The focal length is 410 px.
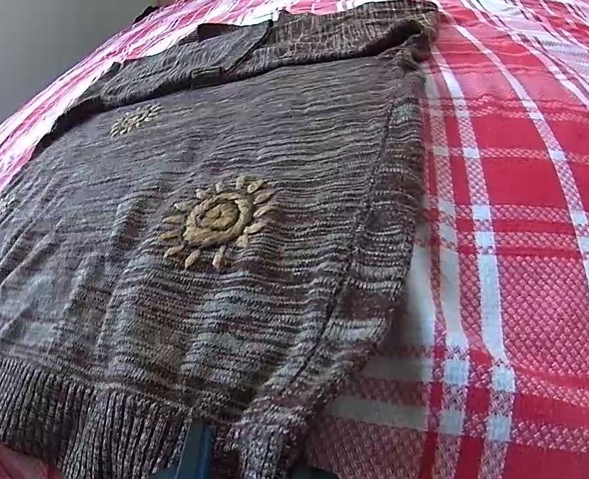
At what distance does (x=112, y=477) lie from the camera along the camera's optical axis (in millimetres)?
113

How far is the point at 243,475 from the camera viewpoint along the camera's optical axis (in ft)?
0.30

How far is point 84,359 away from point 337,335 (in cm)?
10.9

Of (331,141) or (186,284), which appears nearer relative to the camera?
(186,284)

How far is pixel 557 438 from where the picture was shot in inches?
3.41

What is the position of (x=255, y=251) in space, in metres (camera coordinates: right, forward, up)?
(-0.015, 0.160, -0.005)

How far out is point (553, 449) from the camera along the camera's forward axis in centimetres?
8.5

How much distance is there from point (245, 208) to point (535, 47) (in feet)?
0.96

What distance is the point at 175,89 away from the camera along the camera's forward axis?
37.7 cm

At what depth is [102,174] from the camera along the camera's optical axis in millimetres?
279

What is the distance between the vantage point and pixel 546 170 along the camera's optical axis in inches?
5.97

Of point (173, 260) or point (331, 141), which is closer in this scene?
point (173, 260)

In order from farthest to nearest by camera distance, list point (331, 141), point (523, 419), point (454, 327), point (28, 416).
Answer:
point (331, 141)
point (28, 416)
point (454, 327)
point (523, 419)

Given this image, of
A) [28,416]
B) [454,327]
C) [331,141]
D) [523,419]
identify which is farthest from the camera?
[331,141]

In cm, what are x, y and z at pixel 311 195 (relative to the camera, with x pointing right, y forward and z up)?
(0.7, 17.3, 1.9)

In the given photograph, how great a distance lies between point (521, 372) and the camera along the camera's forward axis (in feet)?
0.34

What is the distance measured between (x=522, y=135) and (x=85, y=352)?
224 millimetres

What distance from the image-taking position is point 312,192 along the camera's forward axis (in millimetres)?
174

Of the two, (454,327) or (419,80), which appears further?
(419,80)

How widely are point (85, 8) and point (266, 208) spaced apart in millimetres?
2428

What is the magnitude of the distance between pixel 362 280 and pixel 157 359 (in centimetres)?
7.7

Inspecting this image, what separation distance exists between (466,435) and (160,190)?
198 millimetres

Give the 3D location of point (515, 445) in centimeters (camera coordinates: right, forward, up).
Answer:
(6.3, 9.0, -5.1)
